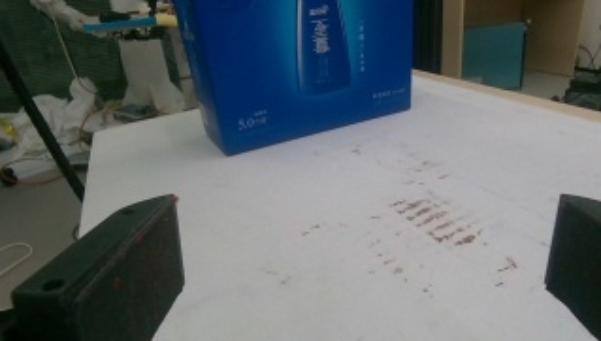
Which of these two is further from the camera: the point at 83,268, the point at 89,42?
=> The point at 89,42 is the farther one.
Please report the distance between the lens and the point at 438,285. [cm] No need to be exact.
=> That's 24 cm.
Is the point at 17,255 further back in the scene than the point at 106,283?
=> yes
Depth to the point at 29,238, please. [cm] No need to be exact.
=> Roughly 224 cm.
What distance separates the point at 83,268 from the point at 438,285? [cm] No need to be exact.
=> That's roughly 21 cm.
